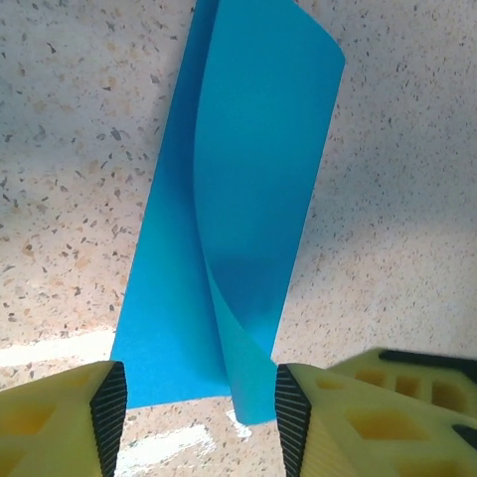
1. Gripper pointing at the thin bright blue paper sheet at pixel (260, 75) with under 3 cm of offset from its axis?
no
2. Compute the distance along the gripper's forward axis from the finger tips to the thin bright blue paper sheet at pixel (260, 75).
12 cm
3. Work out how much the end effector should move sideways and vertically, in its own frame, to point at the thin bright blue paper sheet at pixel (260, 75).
right: 3 cm, up: 6 cm
